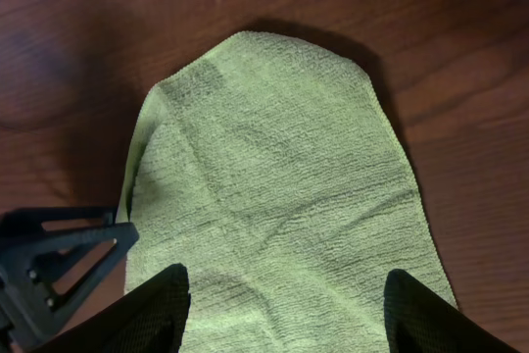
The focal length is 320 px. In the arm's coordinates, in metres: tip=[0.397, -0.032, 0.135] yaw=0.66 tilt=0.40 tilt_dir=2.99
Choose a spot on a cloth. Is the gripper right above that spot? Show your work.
Cloth: at (270, 195)
Going straight down, the gripper lands at: (341, 198)
Error right in the picture ≈ -0.055 m
Error up in the picture ≈ -0.002 m
Picture right, in the arm's axes = (cos(yaw), sin(yaw)) = (cos(0.66), sin(0.66)) = (0.790, 0.613)
Picture up, in the arm's axes = (-sin(yaw), cos(yaw)) = (-0.613, 0.790)
Move = error right × picture right + error up × picture up = -0.055 × (0.790, 0.613) + (-0.002) × (-0.613, 0.790) = (-0.042, -0.035) m
Target = tip + move = (0.397, -0.032) + (-0.042, -0.035) = (0.355, -0.067) m
Distance to move = √((-0.042)² + (-0.035)²) = 0.055 m
Lined up (within 0.02 m)? 0.055 ≥ 0.02, so no
